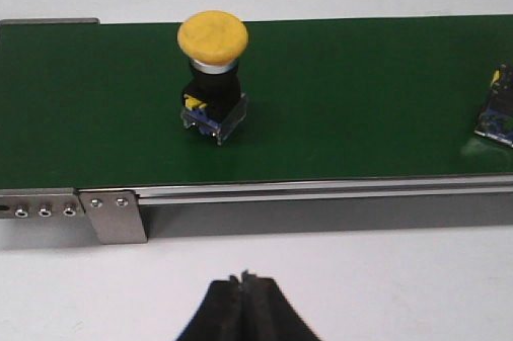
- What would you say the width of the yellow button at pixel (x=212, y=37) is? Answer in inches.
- 1.5 inches
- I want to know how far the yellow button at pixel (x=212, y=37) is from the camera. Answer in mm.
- 271 millimeters
